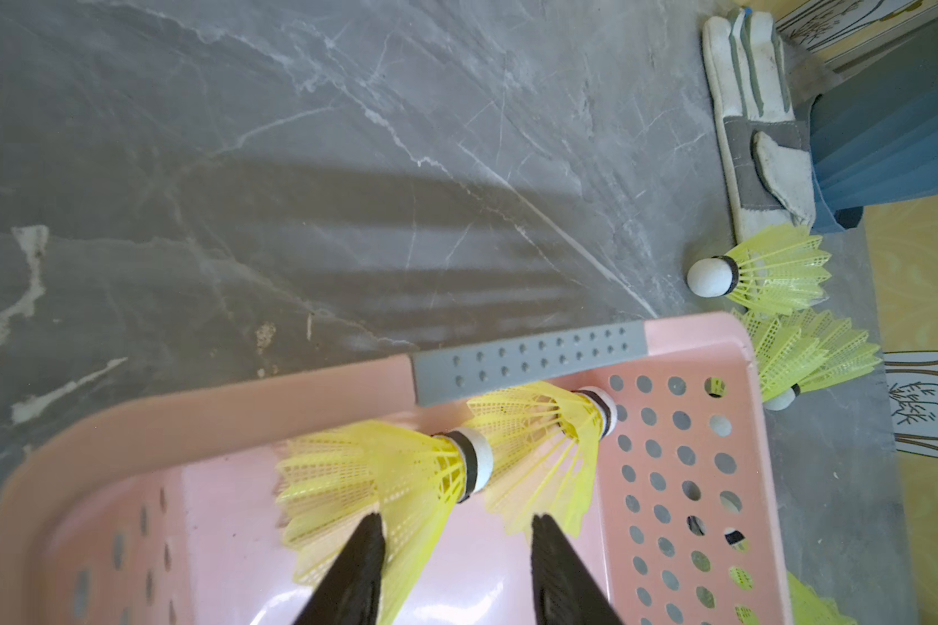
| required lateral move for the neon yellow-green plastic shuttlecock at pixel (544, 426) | right |
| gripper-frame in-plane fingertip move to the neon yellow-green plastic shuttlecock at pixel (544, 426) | right 4.6 cm, down 3.8 cm |
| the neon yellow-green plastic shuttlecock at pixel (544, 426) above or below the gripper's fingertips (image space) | above |
